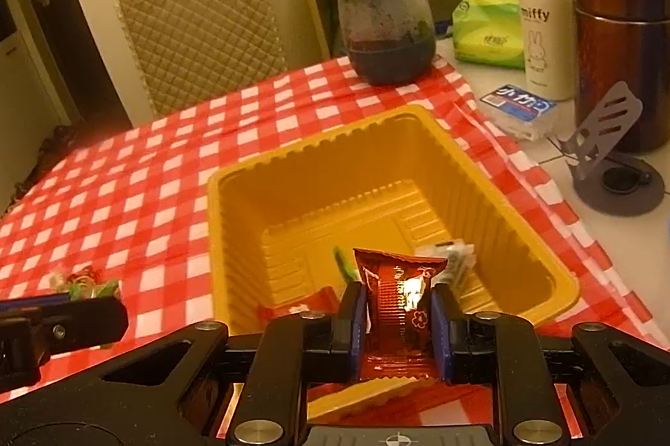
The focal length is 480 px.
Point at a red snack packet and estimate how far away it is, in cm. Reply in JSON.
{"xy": [399, 307], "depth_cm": 13.4}
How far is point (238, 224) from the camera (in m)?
0.405
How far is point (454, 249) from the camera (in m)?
0.355
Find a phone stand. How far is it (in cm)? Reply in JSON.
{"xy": [621, 198], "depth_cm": 39.0}
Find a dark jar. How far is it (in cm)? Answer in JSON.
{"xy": [386, 27], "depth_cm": 58.9}
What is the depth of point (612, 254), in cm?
34.9
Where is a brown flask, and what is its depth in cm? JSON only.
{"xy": [628, 40], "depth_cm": 37.7}
